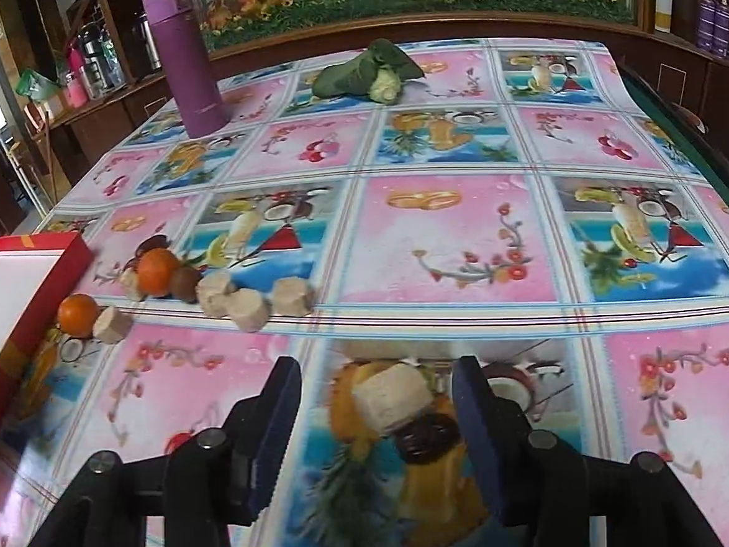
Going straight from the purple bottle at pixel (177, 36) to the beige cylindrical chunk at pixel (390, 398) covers 47.5 cm.
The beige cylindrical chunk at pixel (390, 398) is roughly 3.0 cm across.
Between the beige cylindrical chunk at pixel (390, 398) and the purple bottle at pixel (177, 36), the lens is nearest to the beige cylindrical chunk.
